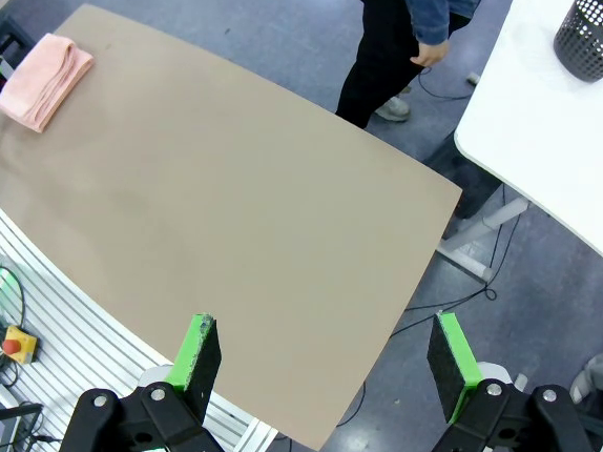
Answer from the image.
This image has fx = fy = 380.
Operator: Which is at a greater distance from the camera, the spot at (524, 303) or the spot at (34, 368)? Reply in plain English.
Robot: That would be the spot at (524, 303).
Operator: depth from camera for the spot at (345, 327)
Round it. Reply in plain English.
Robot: 0.68 metres from the camera.
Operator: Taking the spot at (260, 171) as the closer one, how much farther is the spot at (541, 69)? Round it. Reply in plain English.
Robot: It's 0.12 metres deeper.
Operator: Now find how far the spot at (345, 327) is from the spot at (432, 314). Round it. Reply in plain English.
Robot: approx 1.07 metres
